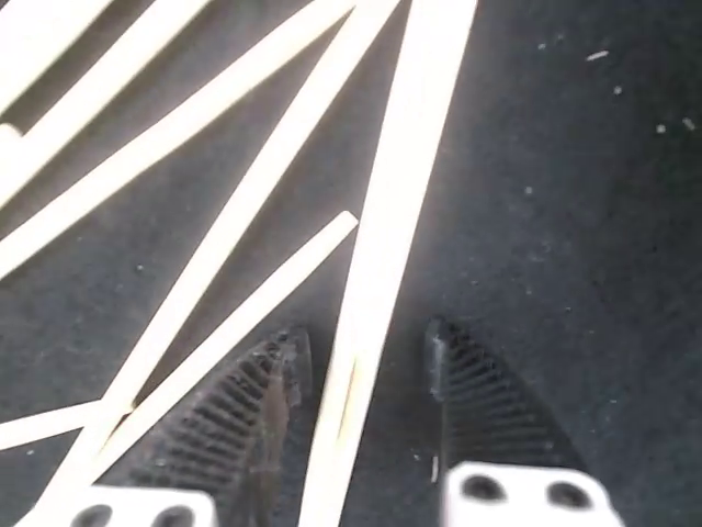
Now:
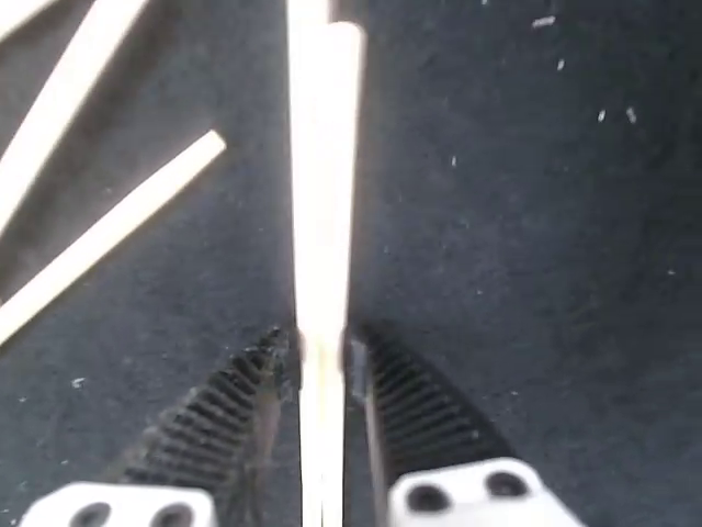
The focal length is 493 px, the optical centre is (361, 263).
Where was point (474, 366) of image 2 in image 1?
[550, 380]
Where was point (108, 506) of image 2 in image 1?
on the gripper
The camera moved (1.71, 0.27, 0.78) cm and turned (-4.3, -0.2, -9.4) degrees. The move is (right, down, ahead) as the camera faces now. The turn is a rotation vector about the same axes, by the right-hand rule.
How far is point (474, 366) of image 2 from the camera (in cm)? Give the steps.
Match in image 1: (550, 380)
Lens distortion: small
With the camera's turn undone = (550, 380) rotated by (4.3, 0.2, 9.4) degrees = (530, 371)
Parallax in x = 530 - 474 = 56 px
Pixels from centre = 530 - 361 = 169 px
Depth = (focal length × move right - pixels from centre × move ahead) / parallax = (493 × 1.71 - 169 × 0.78) / 56 = (843.03 - 131.82) / 56 = 711.21 / 56 = 12.7 cm
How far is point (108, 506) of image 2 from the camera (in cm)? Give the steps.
Match in image 1: it moves with the camera, so can't triangulate
Estimated depth ≈ 7.4 cm
